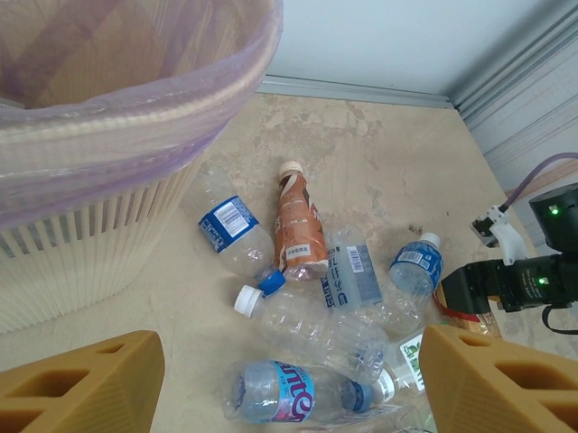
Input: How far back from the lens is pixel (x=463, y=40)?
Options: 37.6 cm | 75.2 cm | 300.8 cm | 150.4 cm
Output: 75.2 cm
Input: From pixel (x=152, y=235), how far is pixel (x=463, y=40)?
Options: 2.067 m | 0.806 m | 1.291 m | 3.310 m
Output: 0.806 m
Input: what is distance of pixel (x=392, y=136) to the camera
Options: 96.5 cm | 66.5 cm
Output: 66.5 cm
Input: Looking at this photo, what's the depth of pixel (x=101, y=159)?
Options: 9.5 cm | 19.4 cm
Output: 9.5 cm
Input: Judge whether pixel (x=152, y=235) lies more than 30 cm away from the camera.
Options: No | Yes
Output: No
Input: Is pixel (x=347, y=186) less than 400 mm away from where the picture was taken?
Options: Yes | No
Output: No
